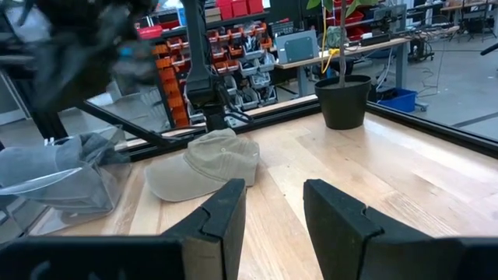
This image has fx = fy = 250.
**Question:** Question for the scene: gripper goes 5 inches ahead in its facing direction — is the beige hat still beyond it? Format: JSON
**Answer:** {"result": true}

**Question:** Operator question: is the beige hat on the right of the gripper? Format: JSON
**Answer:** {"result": false}

